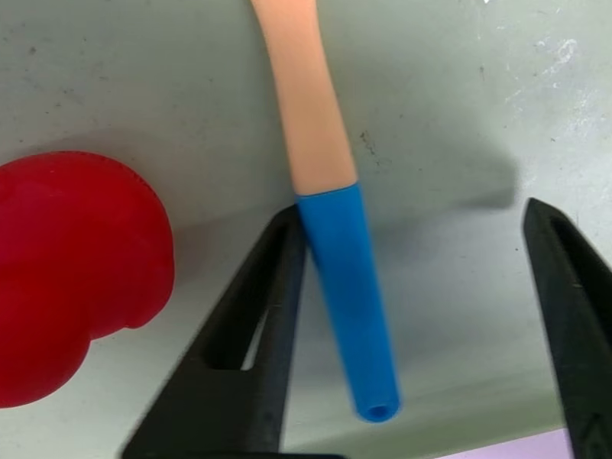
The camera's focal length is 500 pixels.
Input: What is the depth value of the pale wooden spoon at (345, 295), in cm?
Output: 12.0
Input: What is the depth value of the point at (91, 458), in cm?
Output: 18.0
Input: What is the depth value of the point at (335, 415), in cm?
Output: 17.1
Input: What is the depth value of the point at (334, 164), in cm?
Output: 10.5
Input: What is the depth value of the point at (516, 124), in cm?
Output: 11.2
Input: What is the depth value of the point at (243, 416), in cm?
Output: 7.5
